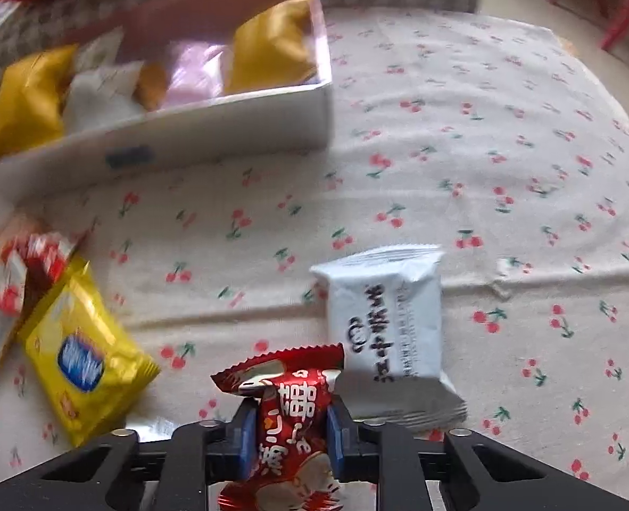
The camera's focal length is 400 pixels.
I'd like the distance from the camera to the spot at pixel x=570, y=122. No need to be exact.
It's about 9 inches away.
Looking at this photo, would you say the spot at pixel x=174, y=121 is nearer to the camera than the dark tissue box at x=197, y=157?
I can't spot any dark tissue box.
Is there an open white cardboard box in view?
Yes.
